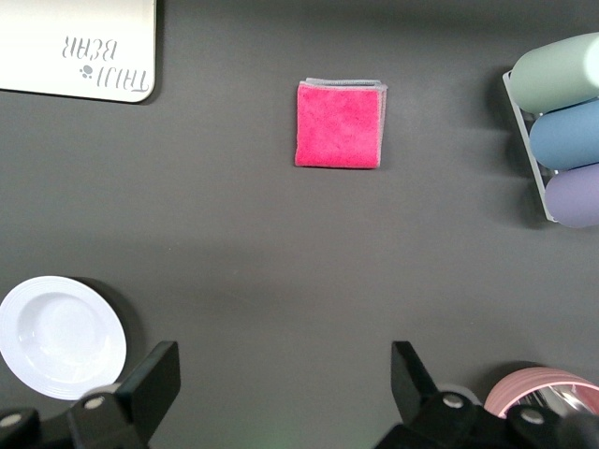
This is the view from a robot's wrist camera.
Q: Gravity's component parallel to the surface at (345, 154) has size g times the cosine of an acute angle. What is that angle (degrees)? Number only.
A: 84
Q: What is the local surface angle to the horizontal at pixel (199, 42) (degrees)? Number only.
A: 0
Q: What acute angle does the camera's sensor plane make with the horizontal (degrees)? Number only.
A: 12
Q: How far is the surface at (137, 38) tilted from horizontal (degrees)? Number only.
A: 1
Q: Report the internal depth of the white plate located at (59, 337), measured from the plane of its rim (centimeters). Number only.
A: 2
